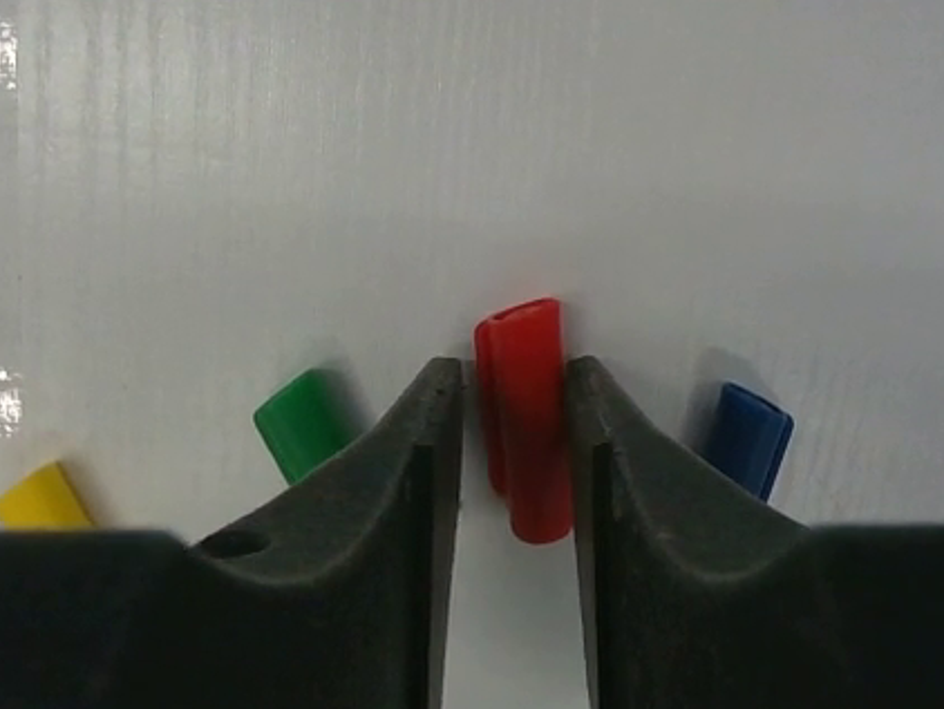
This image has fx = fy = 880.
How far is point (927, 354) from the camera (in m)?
0.151
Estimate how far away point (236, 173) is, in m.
0.144
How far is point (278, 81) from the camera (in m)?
0.140
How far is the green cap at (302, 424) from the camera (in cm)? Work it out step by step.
True size ≈ 1.3 cm
Endpoints: (269, 445), (340, 402)
Size in pixels = √((340 - 269)² + (445 - 402)²) = 83 px
Distance = focal length · true size / size in pixels = 880 · 1.3 / 83 = 13.8 cm
